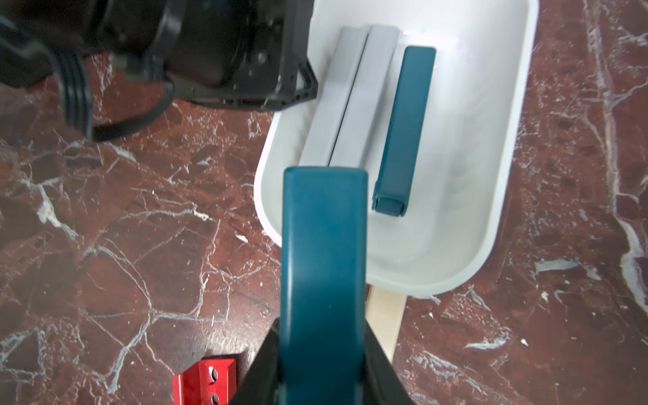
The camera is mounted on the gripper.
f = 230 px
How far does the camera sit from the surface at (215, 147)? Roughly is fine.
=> ~26 cm.
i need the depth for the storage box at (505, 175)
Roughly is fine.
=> ~15 cm.
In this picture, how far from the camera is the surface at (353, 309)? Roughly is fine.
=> ~7 cm.
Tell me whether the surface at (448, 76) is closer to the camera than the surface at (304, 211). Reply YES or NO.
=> NO.
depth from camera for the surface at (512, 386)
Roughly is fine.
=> ~19 cm.
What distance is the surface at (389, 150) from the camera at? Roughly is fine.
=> ~19 cm.
